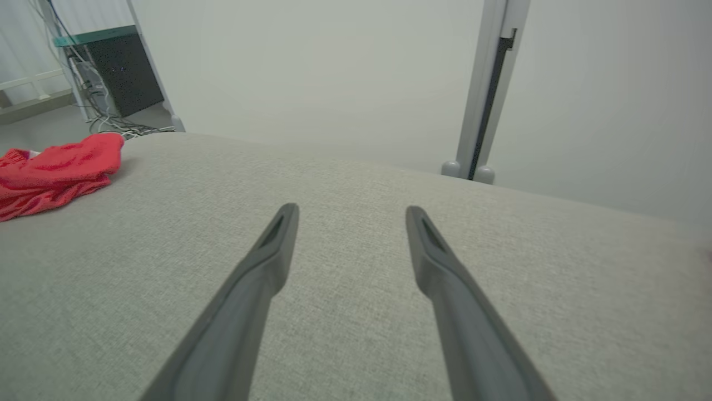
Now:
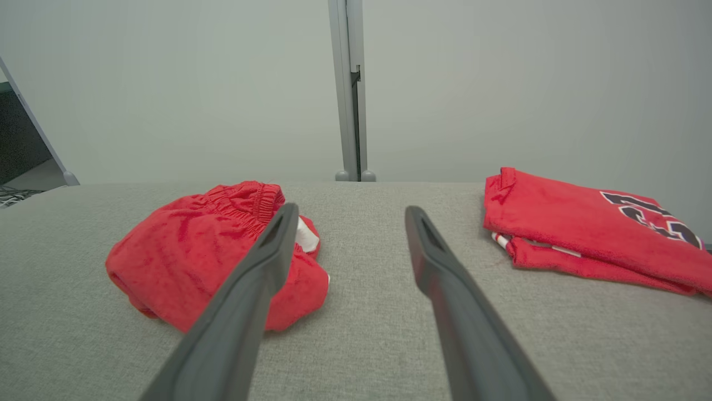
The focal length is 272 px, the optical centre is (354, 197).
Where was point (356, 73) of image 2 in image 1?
[508, 40]
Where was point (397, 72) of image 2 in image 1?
[570, 44]
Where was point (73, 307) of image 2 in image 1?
[153, 295]
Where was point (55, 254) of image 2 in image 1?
[146, 213]
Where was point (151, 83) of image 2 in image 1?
[262, 33]
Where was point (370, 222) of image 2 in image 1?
[547, 264]
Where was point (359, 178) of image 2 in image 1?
[471, 173]
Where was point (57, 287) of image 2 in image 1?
[140, 259]
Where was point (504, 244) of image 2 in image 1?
out of view
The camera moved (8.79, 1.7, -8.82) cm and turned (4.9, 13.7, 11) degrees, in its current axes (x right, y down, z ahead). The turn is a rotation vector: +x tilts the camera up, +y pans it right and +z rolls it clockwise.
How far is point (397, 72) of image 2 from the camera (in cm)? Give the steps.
In image 1: (570, 44)
Lens distortion: too large to triangulate
Estimated depth ~ 58.1 cm
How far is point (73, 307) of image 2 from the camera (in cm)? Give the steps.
In image 1: (153, 295)
Lens distortion: too large to triangulate
Estimated depth ~ 23.9 cm
